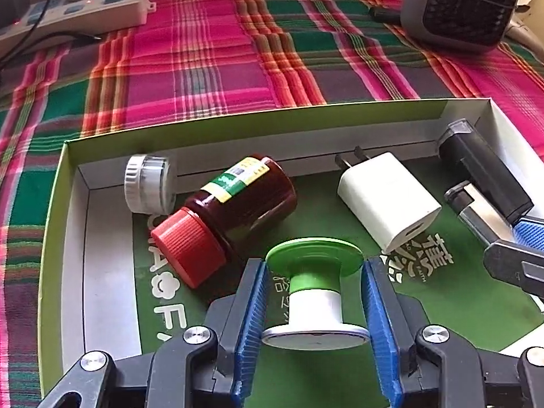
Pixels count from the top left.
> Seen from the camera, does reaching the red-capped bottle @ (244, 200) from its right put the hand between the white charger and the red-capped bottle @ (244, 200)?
yes
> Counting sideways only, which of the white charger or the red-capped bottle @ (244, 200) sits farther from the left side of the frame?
the white charger
